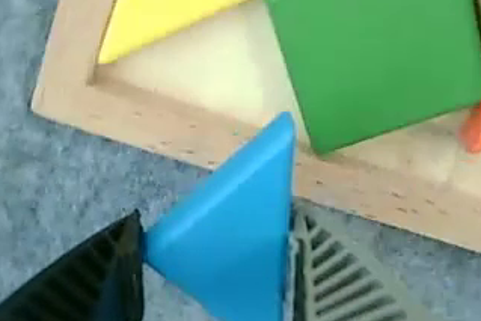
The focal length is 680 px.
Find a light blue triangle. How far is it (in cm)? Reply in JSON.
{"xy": [234, 246], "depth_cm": 11.9}
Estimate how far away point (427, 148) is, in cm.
14.4
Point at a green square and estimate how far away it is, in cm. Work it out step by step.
Location: (386, 30)
Edge pixels: (287, 68), (477, 6)
Size in pixels = √((477 - 287)² + (68 - 6)²) = 200 px
Real size ≈ 3.6 cm
Depth = focal length × real size / size in pixels = 680 × 3.6 / 200 = 12.2 cm
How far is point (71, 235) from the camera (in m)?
0.16
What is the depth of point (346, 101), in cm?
13.2
